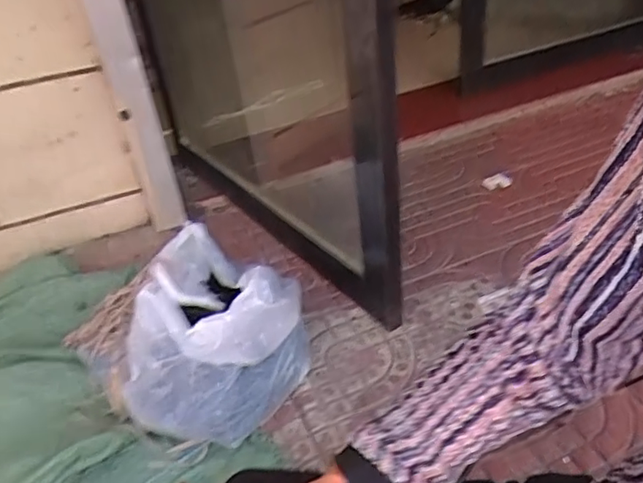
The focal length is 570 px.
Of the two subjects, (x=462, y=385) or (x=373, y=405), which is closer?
(x=462, y=385)

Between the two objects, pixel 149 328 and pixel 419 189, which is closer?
pixel 149 328

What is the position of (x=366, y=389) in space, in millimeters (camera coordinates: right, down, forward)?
(80, 264, 1016)

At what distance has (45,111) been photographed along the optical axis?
1244mm

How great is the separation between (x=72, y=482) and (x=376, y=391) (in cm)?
50.8

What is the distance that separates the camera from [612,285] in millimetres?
295

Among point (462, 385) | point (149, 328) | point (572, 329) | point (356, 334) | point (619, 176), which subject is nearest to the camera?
point (619, 176)

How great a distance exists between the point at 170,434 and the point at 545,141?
58.53 inches

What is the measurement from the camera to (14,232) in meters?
1.37

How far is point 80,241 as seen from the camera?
1.47 meters

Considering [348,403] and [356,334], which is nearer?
[348,403]

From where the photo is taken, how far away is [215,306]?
1023 millimetres

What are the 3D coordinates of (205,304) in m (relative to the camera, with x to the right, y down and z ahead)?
(-0.208, 0.114, 1.022)

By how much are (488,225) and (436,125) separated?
1.793ft

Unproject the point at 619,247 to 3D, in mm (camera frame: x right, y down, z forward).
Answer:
(149, 3, 285)

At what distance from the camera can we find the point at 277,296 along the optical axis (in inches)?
37.26

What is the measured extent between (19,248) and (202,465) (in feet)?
2.69

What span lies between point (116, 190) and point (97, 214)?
8.0 cm

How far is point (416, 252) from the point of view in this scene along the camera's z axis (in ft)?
4.49

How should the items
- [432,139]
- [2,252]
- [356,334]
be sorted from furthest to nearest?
[432,139], [2,252], [356,334]

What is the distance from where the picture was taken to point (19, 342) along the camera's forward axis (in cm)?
114.8

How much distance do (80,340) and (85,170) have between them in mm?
496

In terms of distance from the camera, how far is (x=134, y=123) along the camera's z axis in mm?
1353
